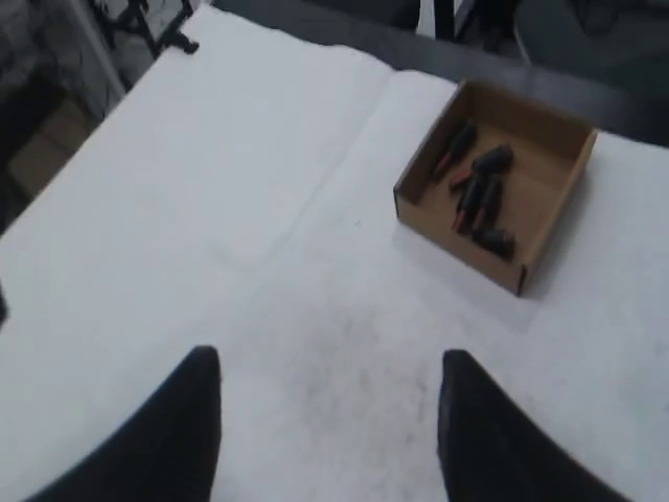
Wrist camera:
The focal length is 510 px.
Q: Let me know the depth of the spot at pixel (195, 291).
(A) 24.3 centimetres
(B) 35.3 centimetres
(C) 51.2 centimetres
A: (C) 51.2 centimetres
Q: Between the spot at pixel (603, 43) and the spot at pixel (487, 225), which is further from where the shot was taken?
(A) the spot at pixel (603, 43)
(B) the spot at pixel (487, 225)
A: (A) the spot at pixel (603, 43)
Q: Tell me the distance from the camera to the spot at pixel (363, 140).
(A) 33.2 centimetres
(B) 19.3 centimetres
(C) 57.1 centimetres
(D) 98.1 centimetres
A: (C) 57.1 centimetres
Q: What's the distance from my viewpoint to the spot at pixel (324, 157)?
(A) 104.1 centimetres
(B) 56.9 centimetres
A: (B) 56.9 centimetres
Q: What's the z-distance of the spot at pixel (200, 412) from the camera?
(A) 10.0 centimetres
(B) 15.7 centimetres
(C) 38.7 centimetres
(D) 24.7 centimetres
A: (A) 10.0 centimetres
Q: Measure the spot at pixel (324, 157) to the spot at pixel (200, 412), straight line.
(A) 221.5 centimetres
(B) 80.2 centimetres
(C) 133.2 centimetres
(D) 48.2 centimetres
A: (D) 48.2 centimetres
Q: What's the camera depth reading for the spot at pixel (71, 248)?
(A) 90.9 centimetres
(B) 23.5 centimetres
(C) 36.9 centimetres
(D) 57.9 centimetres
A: (D) 57.9 centimetres
